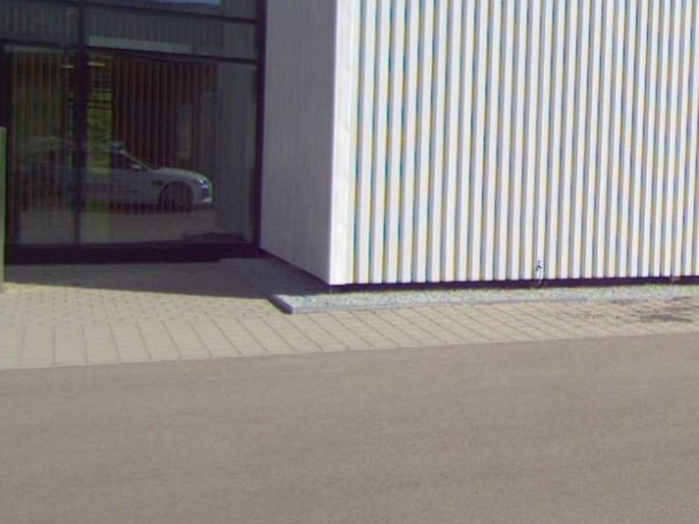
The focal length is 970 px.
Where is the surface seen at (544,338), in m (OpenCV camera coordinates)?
(1.56, 0.60, 7.70)

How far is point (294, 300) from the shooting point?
9.17 meters

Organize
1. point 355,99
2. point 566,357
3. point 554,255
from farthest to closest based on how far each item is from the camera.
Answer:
1. point 554,255
2. point 355,99
3. point 566,357

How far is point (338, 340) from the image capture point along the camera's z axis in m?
7.72

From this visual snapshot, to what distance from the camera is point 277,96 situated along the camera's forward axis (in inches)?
468

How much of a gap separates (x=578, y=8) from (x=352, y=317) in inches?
165

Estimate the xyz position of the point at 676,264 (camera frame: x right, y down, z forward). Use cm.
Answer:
(376, 5, 1077)

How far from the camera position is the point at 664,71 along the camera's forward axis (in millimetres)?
10470

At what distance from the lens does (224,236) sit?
1530 cm

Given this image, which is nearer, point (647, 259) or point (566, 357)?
point (566, 357)

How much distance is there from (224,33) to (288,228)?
5.55m

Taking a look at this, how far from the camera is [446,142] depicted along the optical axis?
32.3 feet

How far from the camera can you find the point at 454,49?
9798 millimetres

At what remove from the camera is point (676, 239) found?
35.2 feet

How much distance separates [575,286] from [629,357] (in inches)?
121

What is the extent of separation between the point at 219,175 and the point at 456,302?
7669mm

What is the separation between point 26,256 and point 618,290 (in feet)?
23.3

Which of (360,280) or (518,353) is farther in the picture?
(360,280)

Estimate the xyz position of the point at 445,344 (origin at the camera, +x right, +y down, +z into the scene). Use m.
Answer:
(0.75, 0.62, 7.58)

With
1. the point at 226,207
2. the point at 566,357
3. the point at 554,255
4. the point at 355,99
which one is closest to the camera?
the point at 566,357

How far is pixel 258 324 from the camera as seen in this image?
8340 mm

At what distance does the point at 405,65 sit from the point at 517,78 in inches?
49.2

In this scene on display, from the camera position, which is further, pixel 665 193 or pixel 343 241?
pixel 665 193
